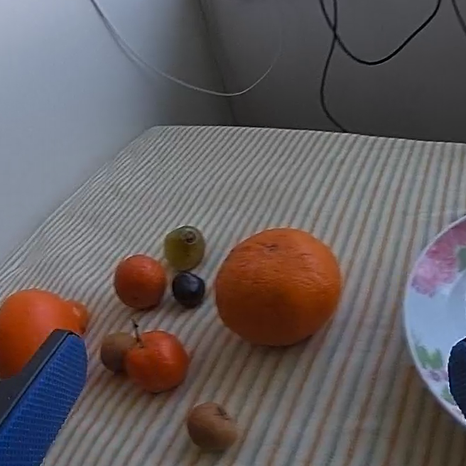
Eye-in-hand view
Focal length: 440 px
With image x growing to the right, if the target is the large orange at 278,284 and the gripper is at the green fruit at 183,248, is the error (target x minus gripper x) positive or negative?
positive
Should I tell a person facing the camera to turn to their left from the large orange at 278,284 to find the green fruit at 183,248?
no
